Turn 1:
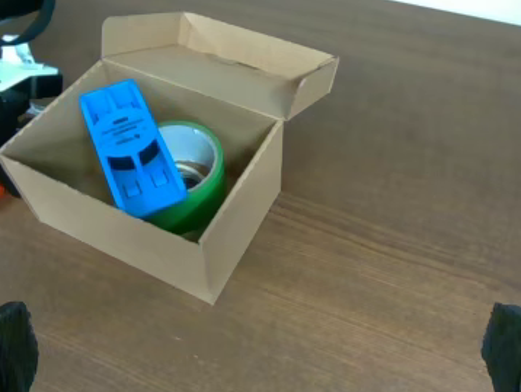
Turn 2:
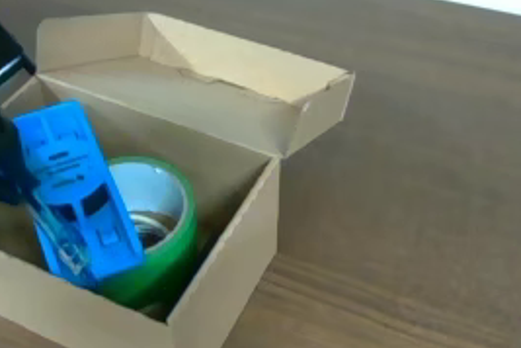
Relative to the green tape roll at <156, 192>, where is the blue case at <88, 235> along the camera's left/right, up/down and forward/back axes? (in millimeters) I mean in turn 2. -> 31 mm to the left, then 26 mm down, then 59 mm back
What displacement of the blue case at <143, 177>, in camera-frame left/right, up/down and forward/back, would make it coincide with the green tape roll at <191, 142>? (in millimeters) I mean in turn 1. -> 30 mm to the right, then 29 mm up, then 55 mm forward
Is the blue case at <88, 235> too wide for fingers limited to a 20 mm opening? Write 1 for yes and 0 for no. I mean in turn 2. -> 1
